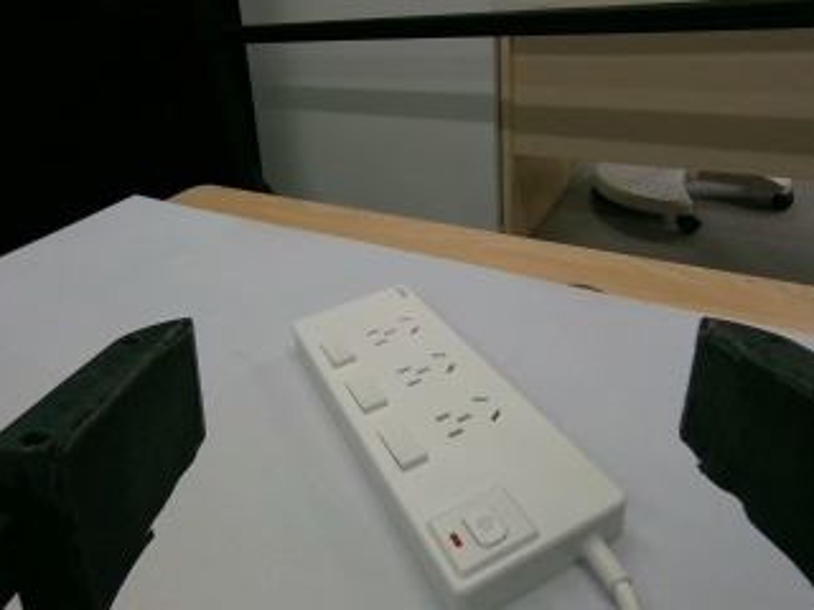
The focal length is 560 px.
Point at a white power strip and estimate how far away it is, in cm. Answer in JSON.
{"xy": [499, 501], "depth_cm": 23.6}
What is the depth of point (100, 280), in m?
0.51
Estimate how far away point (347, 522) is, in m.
0.27
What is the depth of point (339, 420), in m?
0.31
